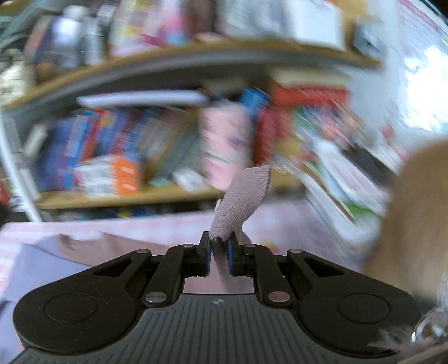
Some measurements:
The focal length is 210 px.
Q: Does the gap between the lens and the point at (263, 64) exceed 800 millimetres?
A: No.
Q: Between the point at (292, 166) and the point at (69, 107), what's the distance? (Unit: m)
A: ~0.582 metres.
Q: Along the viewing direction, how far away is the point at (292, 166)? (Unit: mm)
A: ~443 millimetres.
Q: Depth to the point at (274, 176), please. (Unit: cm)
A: ~43.9 centimetres.
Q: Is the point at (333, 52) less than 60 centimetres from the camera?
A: Yes.
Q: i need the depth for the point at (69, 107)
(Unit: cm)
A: ~42.5 centimetres.
